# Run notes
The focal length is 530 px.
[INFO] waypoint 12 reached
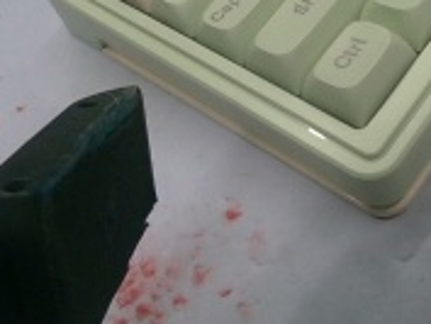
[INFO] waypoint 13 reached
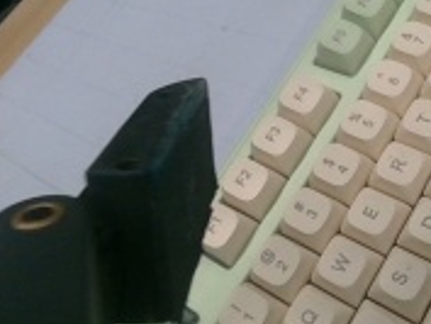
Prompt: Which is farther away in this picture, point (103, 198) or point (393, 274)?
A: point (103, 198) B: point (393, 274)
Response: B

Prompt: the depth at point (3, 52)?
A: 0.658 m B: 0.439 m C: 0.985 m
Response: B

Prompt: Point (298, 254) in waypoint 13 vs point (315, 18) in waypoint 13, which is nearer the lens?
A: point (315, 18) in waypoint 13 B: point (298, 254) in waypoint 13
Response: B

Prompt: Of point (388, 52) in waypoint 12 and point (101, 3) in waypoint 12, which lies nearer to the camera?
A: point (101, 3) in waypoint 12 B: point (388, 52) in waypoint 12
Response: B

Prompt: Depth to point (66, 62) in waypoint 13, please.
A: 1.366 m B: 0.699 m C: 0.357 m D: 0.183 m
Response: C

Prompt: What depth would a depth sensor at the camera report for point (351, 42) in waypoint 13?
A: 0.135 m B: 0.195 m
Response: B

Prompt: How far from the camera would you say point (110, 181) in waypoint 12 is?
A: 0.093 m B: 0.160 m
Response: A

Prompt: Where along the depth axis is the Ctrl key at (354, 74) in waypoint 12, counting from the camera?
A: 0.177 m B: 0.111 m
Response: B

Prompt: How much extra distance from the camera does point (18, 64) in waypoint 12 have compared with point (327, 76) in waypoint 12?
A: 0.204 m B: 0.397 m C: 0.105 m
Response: C

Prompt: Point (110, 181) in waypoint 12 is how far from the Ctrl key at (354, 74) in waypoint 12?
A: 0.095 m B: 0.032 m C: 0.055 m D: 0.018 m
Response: C

